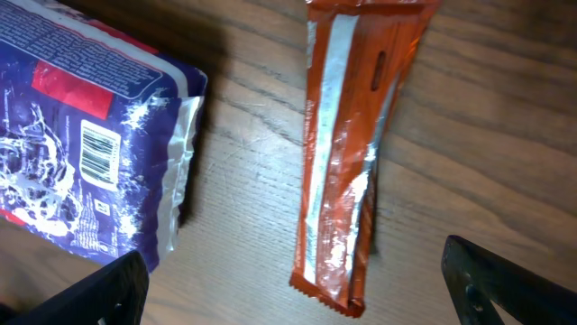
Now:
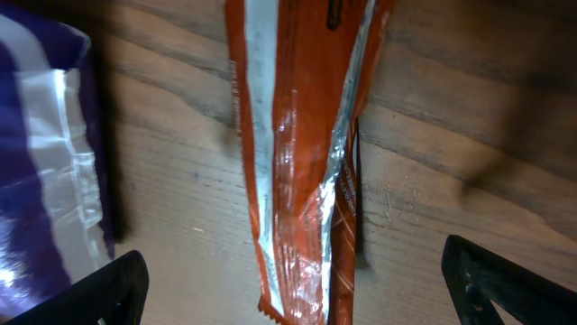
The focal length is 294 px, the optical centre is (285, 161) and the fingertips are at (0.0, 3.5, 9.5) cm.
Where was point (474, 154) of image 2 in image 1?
[453, 170]
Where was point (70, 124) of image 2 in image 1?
[190, 130]
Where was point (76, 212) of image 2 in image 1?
[172, 193]
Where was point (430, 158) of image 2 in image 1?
[424, 171]
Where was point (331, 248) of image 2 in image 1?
[358, 223]
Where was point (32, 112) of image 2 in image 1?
[178, 121]
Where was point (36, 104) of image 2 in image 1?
[181, 116]
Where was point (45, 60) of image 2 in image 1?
[187, 90]
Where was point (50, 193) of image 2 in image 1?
[167, 176]
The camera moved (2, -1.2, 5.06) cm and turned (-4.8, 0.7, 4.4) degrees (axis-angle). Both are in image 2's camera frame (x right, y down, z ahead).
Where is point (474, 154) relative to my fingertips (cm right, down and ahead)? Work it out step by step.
Match in image 1: (453, 170)
Lens distortion: small
Without the rotation = (453, 170) rotated by (4.8, -0.7, -4.4) degrees = (448, 133)
Disparity in x = 448 - 474 = -26 px
Pixels from centre = 448 - 285 = 163 px
Depth = (focal length * move right - pixels from centre * move ahead) / disparity = (294 * 2 - 163 * 5.06) / (-26) = (588 - 824.78) / (-26) = -236.78 / (-26) = 9.1 cm
Right of the camera = (x - centre x) * depth / focal length = (474 - 285) * 9.1 / 294 = 5.8 cm
Down from the camera = (y - centre y) * depth / focal length = (154 - 161) * 9.1 / 294 = -0.2 cm
Offset = (right, down, depth) - fingertips = (5.8, -0.2, 9.1) - (0.0, 3.5, 9.5) = (5.8, -3.7, -0.4) cm
Between the fingers? no
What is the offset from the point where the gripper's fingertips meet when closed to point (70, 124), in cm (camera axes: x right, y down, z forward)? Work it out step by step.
Match in image 1: (190, 130)
Lens distortion: small
Without the rotation = (190, 130) rotated by (4.8, -0.7, -4.4) degrees = (182, 112)
Disparity in x = 182 - 70 = 112 px
Pixels from centre = 182 - 285 = -103 px
Depth = (focal length * move right - pixels from centre * move ahead) / disparity = (294 * 2 - (-103) * 5.06) / 112 = (588 - (-521.18)) / 112 = 1109.18 / 112 = 9.9 cm
Right of the camera ≈ -7.4 cm
Down from the camera ≈ -1.3 cm
Offset = (right, down, depth) - fingertips = (-7.4, -1.3, 9.9) - (0.0, 3.5, 9.5) = (-7.4, -4.8, 0.4) cm
Between the fingers? no
